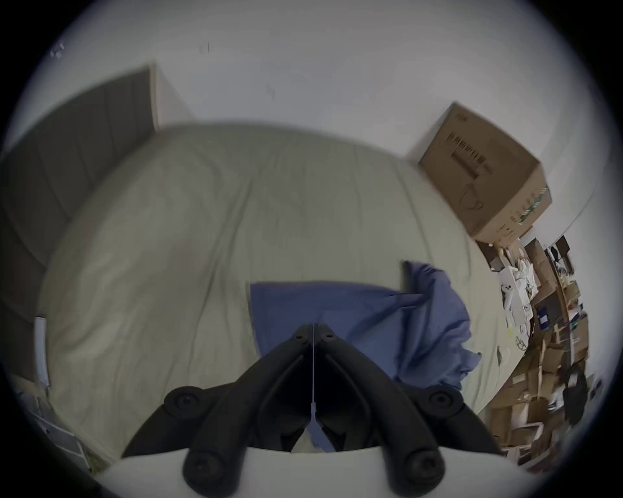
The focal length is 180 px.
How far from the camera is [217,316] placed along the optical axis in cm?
22.5

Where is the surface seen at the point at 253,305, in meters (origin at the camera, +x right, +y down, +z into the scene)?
(-0.083, 0.079, 0.246)

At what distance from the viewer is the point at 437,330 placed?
0.262 metres

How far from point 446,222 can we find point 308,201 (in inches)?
20.81

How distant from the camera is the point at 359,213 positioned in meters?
0.418

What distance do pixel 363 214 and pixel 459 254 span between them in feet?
1.249

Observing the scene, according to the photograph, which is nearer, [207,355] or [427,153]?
[207,355]

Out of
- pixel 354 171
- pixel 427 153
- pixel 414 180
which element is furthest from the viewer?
pixel 427 153

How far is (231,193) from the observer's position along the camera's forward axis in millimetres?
348

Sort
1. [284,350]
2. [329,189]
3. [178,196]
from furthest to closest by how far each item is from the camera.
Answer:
[329,189]
[178,196]
[284,350]

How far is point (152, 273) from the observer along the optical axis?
0.723 feet

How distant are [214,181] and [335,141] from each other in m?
0.480

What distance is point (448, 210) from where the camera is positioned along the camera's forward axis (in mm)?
622

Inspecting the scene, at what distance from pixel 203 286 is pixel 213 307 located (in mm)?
36

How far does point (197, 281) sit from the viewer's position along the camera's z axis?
241 millimetres

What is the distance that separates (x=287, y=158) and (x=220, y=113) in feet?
1.480

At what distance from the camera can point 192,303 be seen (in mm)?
222

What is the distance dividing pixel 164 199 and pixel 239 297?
0.269 metres

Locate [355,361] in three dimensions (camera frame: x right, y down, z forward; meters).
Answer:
(0.019, 0.047, 0.067)

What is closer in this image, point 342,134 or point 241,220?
point 241,220

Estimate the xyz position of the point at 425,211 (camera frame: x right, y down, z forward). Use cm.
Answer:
(38.0, -12.9, 53.4)

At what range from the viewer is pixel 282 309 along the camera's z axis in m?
0.254

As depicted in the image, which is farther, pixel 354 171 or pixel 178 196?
pixel 354 171
